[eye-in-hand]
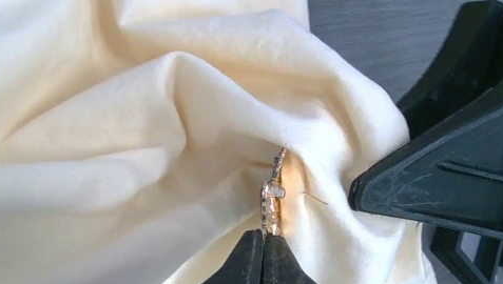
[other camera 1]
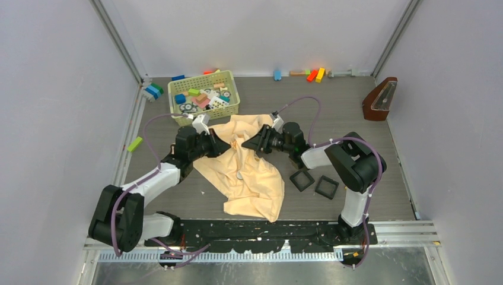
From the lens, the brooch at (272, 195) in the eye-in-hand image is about six inches away.
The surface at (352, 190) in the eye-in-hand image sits seven inches from the camera.
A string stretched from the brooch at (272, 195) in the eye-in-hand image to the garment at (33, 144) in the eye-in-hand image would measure four inches.
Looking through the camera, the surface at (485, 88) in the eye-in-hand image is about eight inches away.
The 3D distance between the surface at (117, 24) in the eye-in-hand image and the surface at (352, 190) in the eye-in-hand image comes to five inches.
